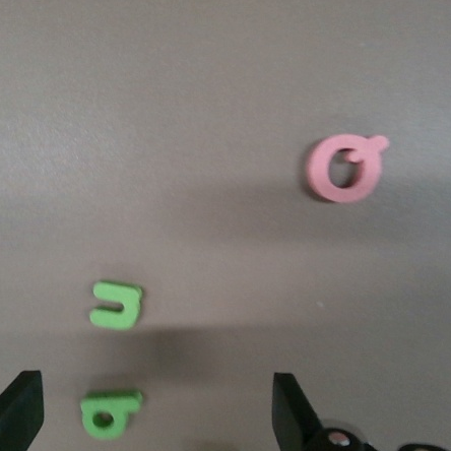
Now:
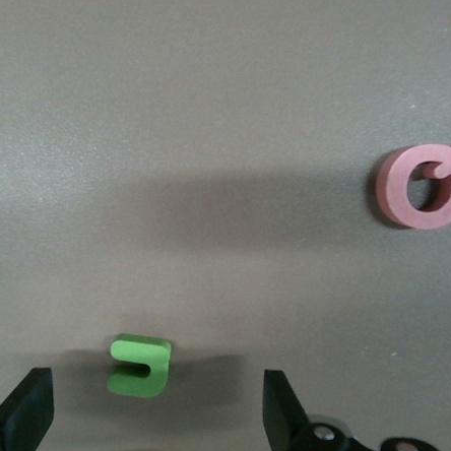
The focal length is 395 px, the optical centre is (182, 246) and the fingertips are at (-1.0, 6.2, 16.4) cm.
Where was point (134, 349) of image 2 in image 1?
[112, 290]
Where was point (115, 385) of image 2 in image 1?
[95, 318]
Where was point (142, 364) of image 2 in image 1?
[118, 302]
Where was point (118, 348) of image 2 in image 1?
[99, 289]
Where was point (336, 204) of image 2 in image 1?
[275, 182]
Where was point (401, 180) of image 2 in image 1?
[324, 163]
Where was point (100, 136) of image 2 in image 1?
[90, 122]
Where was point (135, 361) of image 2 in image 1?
[112, 299]
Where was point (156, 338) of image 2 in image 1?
[130, 283]
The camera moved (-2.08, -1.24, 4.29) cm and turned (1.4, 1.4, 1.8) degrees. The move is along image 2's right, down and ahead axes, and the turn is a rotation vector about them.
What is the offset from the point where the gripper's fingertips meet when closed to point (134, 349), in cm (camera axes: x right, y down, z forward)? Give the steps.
In image 1: (112, 290)
Lens distortion: small
Corrected for the turn = (112, 290) rotated by (-1.4, -1.4, -1.8) degrees = (103, 302)
Disparity in y = 302 - 349 = -47 px
Pixels from centre = 302 - 246 = 56 px
Depth = (focal length * move down - pixels from centre * move ahead) / disparity = (395 * (-1.24) - 56 * 4.29) / (-47) = (-489.8 - 240.24) / (-47) = -730.04 / (-47) = 15.5 cm
Right of the camera = (x - centre x) * depth / focal length = (134 - 182) * 15.5 / 395 = -1.9 cm
Down from the camera = (y - centre y) * depth / focal length = (349 - 246) * 15.5 / 395 = 4.0 cm
From the fingertips = (right, down, depth) - fingertips = (-1.9, 4.0, 15.5) - (-1.0, 6.2, 16.4) = (-0.9, -2.2, -0.9) cm
Would closing now pinch that exact spot? no
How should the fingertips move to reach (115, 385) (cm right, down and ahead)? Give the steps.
In image 1: (95, 318)
Lens distortion: small
Corrected for the turn = (95, 318) rotated by (-1.4, -1.4, -1.8) degrees = (87, 331)
Disparity in y = 331 - 385 = -54 px
Pixels from centre = 331 - 246 = 85 px
Depth = (focal length * move down - pixels from centre * move ahead) / disparity = (395 * (-1.24) - 85 * 4.29) / (-54) = (-489.8 - 364.65) / (-54) = -854.45 / (-54) = 15.8 cm
Right of the camera = (x - centre x) * depth / focal length = (115 - 182) * 15.8 / 395 = -2.7 cm
Down from the camera = (y - centre y) * depth / focal length = (385 - 246) * 15.8 / 395 = 5.6 cm
From the fingertips = (right, down, depth) - fingertips = (-2.7, 5.6, 15.8) - (-1.0, 6.2, 16.4) = (-1.7, -0.6, -0.6) cm
Would closing now pinch that exact spot? yes
